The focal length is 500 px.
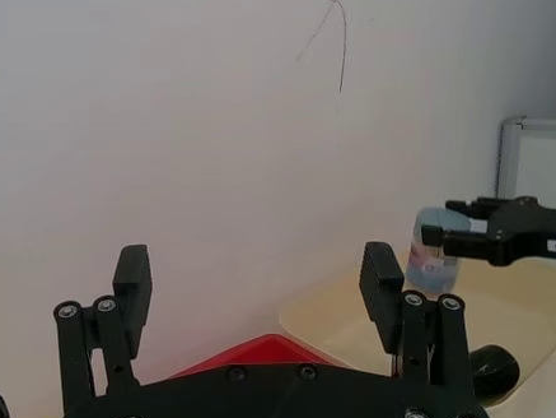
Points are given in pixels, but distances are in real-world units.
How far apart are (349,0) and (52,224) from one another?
0.435 metres

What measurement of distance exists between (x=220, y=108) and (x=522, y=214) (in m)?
0.298

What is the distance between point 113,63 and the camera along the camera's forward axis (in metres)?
0.421

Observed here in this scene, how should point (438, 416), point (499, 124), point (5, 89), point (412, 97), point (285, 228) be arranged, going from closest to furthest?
point (438, 416) → point (5, 89) → point (285, 228) → point (412, 97) → point (499, 124)

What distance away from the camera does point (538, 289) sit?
743 mm

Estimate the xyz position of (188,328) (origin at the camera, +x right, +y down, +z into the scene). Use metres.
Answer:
(-0.096, 0.128, 0.535)

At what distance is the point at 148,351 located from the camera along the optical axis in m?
0.501

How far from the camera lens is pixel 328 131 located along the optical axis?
0.644 meters

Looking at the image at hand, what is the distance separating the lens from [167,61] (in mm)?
458

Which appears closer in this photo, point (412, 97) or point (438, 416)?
point (438, 416)

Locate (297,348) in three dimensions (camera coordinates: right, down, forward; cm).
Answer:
(2.0, 15.3, 55.0)

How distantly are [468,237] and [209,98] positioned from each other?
274mm

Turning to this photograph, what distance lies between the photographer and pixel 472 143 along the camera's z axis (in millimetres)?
911

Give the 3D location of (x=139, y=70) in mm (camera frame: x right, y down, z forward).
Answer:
(-123, -123, 440)

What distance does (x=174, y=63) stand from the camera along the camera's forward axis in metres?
0.464

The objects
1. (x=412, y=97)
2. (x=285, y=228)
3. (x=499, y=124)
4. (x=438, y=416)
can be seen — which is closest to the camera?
(x=438, y=416)

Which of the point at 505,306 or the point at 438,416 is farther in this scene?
the point at 505,306

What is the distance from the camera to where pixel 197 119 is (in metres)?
0.496

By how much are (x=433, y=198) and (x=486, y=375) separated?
35.5 centimetres

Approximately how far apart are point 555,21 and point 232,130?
32.96 inches

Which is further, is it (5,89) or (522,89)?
(522,89)

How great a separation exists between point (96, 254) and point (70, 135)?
108mm

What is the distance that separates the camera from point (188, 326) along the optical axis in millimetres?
535
